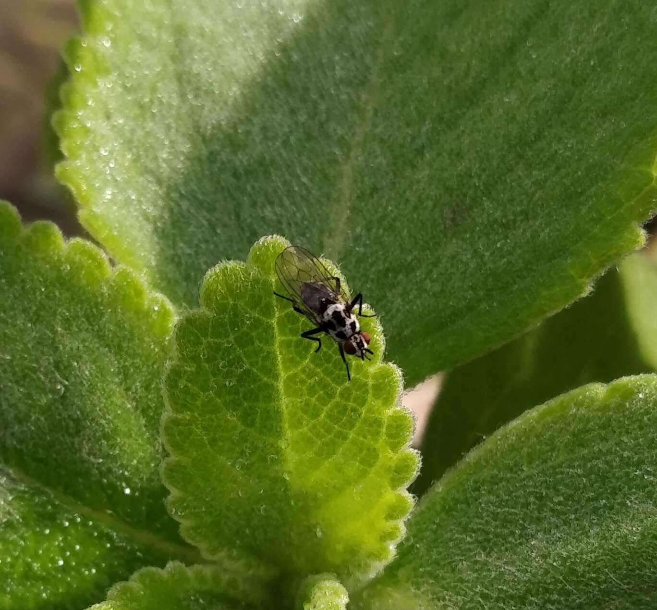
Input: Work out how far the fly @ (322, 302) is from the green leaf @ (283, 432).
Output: 15 mm.
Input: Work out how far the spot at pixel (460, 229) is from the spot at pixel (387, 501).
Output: 17 mm.
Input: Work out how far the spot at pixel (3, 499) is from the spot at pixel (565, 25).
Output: 39 mm.
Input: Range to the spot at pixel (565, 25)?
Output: 70 mm.
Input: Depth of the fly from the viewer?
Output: 73 mm.
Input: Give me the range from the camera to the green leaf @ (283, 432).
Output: 59 mm.
